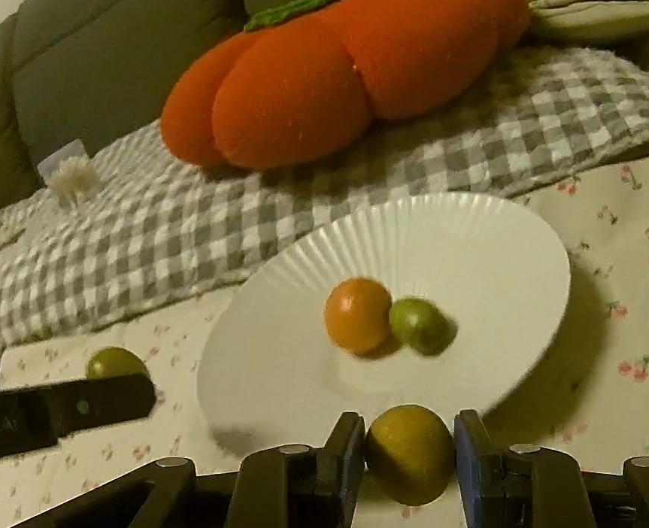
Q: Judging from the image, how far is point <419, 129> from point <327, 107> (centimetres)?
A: About 8.3 centimetres
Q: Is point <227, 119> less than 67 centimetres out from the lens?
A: Yes
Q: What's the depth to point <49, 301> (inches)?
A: About 20.7 inches
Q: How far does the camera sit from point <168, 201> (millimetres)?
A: About 510 millimetres
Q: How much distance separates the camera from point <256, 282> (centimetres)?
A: About 36.8 centimetres
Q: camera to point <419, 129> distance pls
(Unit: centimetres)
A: About 43.3 centimetres
